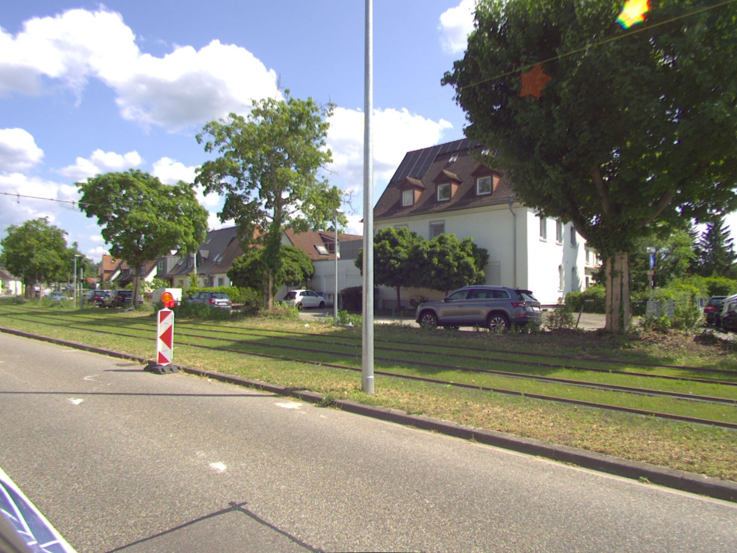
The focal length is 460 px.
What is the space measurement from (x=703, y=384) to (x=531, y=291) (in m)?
18.1

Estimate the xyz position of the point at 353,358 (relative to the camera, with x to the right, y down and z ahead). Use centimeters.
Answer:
(-40, 219, 1272)

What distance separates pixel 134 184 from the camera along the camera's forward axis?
3539 centimetres

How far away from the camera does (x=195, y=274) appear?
187 ft

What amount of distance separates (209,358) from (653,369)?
1113cm

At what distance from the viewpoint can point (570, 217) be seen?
14182 millimetres

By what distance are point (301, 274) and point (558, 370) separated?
31050 millimetres

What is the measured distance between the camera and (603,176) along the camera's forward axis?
1273 cm

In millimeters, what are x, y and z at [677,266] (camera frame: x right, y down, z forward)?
(28310, -909, 41566)

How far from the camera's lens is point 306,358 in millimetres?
12836

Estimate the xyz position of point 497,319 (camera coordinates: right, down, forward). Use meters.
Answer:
(4.27, 1.38, 15.17)

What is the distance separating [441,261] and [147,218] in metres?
21.7

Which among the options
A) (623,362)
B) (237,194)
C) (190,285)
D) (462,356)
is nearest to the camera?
(623,362)

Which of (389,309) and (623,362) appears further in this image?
(389,309)

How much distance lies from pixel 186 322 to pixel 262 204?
8.36 m

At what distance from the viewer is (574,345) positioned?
1302cm

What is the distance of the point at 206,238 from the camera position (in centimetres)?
3672

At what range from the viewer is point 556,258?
97.0 ft

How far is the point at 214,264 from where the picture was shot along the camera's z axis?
58.5 meters

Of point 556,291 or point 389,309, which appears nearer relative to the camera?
point 556,291

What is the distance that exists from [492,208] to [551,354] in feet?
54.0

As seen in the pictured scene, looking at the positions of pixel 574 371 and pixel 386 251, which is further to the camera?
pixel 386 251

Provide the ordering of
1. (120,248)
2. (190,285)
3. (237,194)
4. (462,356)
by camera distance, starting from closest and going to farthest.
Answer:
(462,356), (237,194), (120,248), (190,285)
